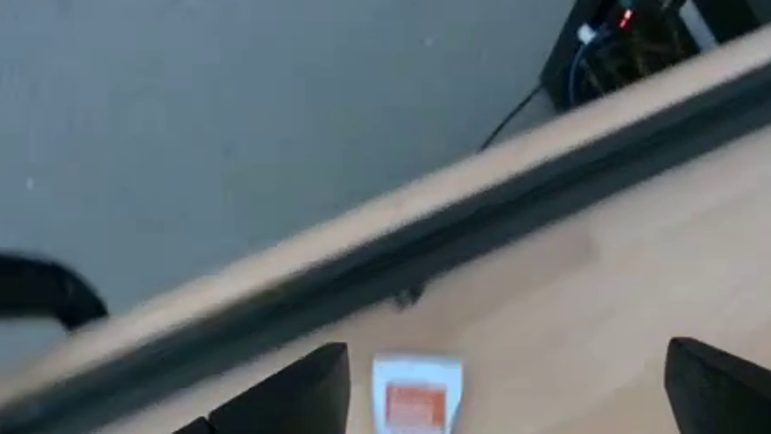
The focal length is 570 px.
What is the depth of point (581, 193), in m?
0.189
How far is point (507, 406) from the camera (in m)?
0.199
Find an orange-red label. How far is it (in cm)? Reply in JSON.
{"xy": [417, 401], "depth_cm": 20.0}
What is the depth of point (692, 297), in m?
0.202
